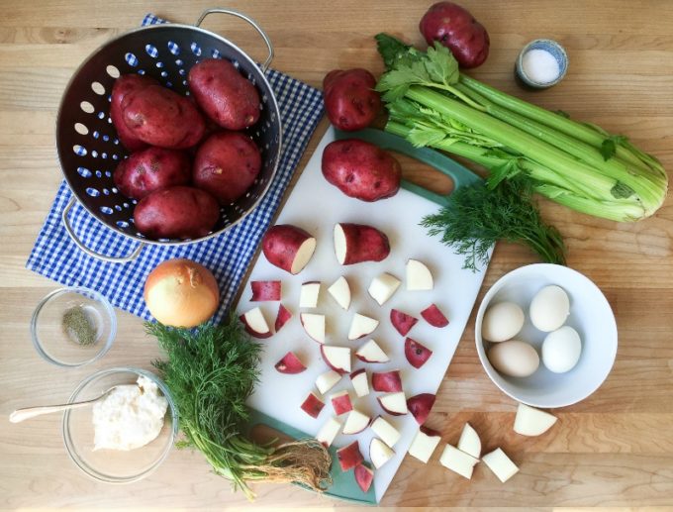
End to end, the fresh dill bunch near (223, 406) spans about 26.8 cm.
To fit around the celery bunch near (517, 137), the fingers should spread 10.6 cm.
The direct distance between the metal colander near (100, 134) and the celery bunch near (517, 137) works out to 48.2 cm.
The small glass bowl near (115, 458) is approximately 14.1 cm in width.
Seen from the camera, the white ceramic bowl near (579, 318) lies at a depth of 91.1 cm.
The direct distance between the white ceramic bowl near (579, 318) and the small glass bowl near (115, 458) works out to 58.9 cm.
